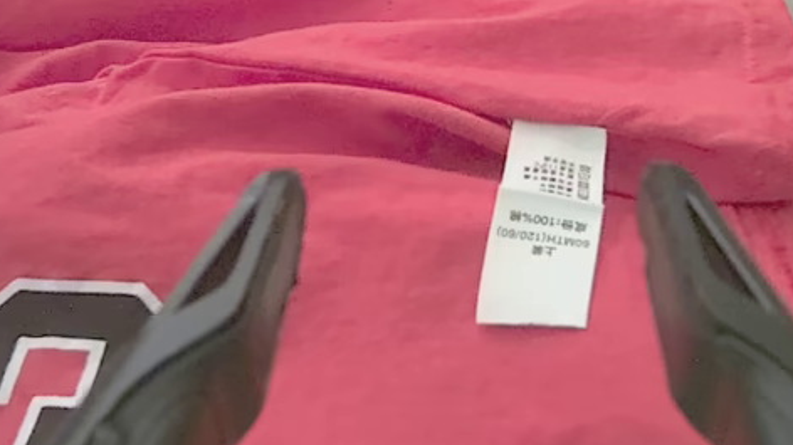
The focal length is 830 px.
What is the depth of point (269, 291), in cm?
9.2
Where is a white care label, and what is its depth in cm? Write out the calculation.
Position in the image: (545, 222)
Opposite edges: (493, 218), (600, 235)
Apparent span = √((600 - 493)² + (235 - 218)²) = 108 px
Actual span ≈ 2.5 cm
Distance from the camera = focal length · actual span / apparent span = 830 · 2.5 / 108 = 19.2 cm
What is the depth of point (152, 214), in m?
0.195
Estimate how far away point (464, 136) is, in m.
0.219
